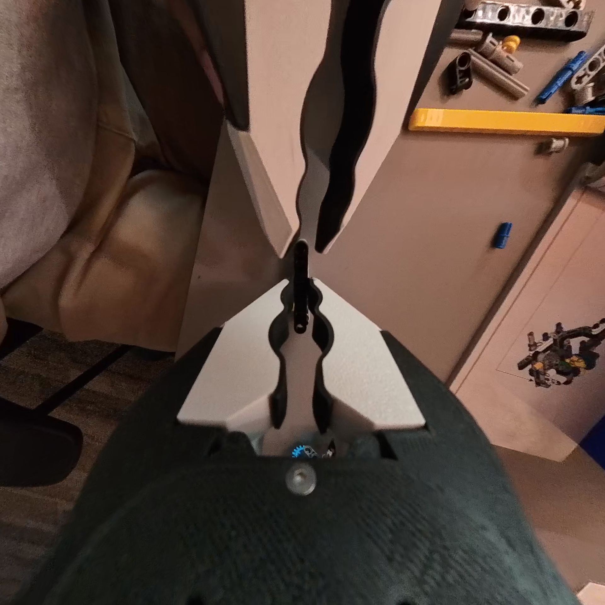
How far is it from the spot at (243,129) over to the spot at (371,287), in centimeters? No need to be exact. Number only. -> 12
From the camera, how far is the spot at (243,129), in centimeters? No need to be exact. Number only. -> 8
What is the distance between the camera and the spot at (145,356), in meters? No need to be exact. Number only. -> 1.01
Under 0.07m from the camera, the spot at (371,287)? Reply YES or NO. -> NO
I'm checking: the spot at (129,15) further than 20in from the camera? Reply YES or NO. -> NO
